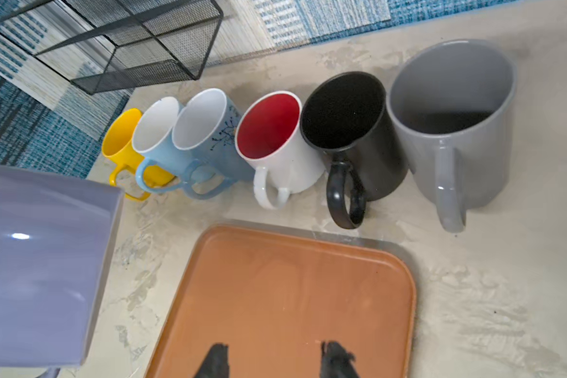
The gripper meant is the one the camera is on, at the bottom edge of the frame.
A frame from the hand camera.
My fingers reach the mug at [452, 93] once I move 15 cm to the right, 3 cm up and 21 cm forward.
